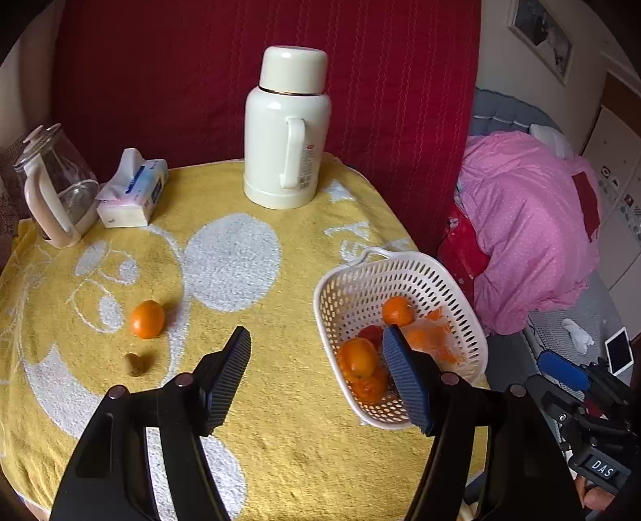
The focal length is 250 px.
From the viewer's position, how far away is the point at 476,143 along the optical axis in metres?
1.06

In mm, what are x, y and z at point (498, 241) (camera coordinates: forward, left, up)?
(879, -769, 85)

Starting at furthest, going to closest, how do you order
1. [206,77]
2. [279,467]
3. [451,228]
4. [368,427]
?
1. [451,228]
2. [206,77]
3. [368,427]
4. [279,467]

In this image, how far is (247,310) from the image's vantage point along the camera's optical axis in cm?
27.2

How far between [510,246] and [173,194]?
44.17 inches

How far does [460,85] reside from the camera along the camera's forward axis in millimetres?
745

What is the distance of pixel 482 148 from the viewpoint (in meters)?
1.04

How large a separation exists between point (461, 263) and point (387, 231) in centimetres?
88.4

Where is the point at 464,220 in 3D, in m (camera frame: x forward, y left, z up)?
(1.106, -0.729, 0.205)

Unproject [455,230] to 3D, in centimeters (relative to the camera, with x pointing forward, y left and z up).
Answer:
(113.3, -68.7, 15.6)

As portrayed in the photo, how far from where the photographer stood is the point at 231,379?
0.289ft

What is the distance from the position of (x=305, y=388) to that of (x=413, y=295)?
17.2 cm

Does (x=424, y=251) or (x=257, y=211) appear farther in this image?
(x=424, y=251)

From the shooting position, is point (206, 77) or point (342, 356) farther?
point (206, 77)

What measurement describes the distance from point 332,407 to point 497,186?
1.16 meters

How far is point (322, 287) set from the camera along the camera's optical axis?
0.23 meters

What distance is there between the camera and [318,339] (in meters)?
0.27

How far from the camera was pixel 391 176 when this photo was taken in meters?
0.93

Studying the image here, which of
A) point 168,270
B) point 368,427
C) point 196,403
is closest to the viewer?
point 196,403

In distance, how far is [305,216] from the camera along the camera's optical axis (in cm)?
37.7

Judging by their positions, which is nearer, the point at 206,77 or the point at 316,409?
the point at 316,409

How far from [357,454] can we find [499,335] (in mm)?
1043

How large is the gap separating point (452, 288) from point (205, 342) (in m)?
0.28
